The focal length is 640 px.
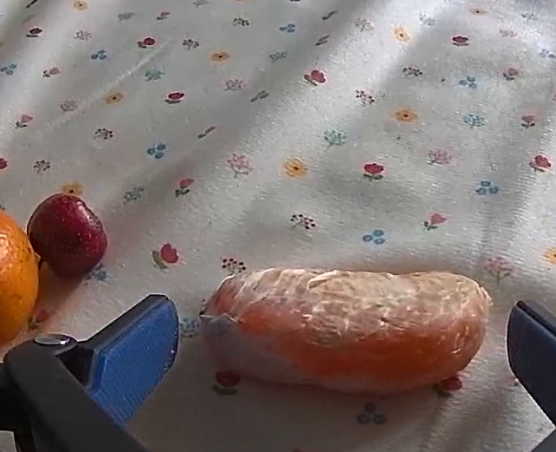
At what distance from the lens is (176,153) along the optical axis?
225 millimetres

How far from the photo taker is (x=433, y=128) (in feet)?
0.740

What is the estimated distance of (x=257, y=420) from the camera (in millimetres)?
157

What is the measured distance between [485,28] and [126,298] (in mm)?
193

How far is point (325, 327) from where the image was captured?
0.504ft

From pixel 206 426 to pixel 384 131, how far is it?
12.2 centimetres

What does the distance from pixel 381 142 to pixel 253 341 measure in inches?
3.74

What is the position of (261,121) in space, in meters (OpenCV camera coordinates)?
(-0.006, -0.036, 0.224)

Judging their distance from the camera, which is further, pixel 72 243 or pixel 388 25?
pixel 388 25

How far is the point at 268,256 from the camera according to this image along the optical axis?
192 mm

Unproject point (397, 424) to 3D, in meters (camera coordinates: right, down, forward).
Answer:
(0.029, 0.050, 0.153)

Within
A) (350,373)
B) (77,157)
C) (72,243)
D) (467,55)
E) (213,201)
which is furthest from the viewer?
(467,55)

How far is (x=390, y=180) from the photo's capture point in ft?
0.687

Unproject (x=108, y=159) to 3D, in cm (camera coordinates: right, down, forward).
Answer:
(-6.1, -2.3, 22.6)

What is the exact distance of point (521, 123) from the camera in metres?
0.223

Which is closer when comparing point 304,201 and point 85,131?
point 304,201

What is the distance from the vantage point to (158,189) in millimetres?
209

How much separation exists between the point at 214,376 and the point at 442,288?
0.063 meters

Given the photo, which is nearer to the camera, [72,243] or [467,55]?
[72,243]

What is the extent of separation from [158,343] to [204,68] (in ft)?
0.534

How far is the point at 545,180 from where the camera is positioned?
202mm

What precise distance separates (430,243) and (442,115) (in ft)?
0.203

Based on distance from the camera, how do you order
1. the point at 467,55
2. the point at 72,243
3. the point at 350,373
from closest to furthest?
the point at 350,373
the point at 72,243
the point at 467,55
